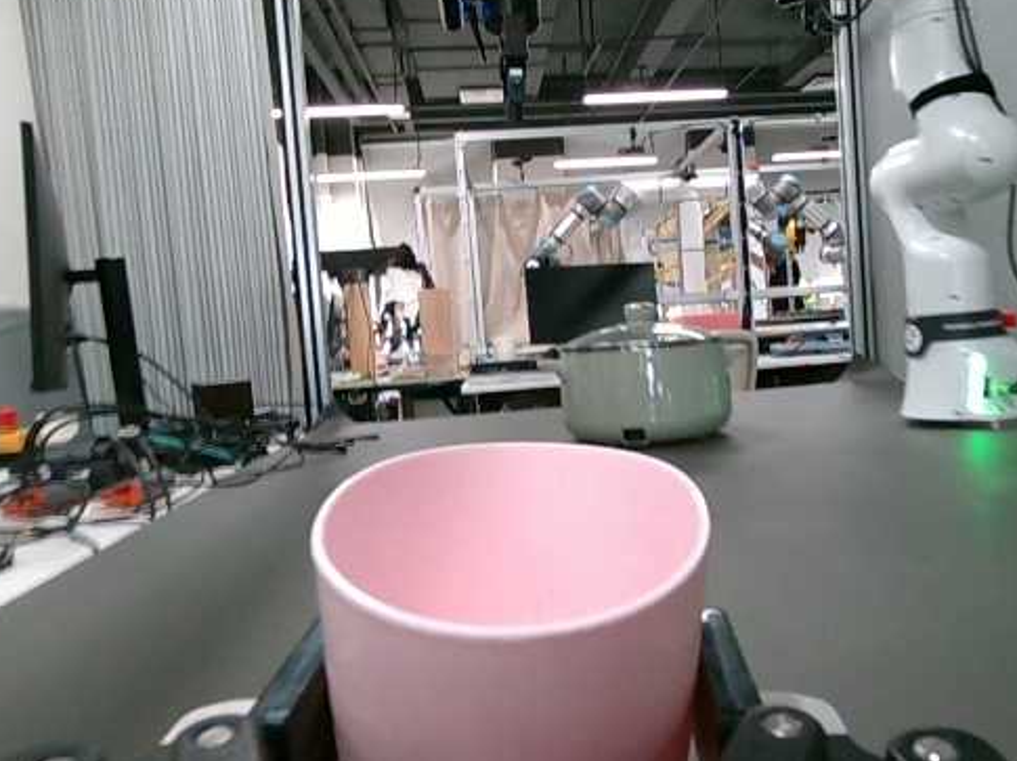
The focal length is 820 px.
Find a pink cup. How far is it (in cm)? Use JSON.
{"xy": [512, 585], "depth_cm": 15.9}
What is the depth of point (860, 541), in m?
0.591
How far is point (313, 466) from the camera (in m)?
1.157
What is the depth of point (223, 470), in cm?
117.4
